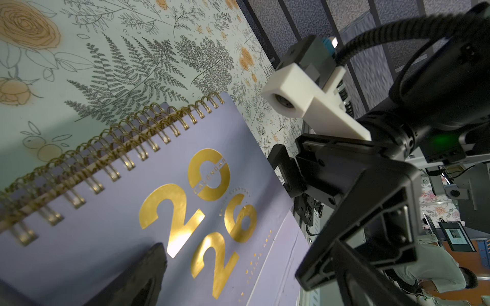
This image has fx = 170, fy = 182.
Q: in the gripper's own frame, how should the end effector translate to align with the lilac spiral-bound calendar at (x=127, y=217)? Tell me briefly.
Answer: That's 6.3cm to the left and 1.9cm up.
